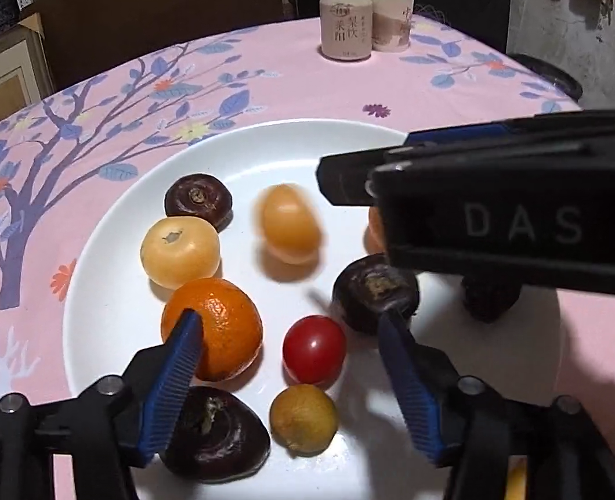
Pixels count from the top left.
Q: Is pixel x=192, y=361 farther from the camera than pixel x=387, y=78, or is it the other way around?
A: pixel x=387, y=78
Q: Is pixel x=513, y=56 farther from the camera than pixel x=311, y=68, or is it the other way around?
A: pixel x=513, y=56
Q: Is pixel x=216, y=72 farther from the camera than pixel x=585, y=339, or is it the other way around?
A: pixel x=216, y=72
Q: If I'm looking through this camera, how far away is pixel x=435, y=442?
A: ~0.064 m
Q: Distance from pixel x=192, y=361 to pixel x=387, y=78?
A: ~0.364 m
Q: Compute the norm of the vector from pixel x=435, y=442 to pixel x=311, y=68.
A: ~0.405 m
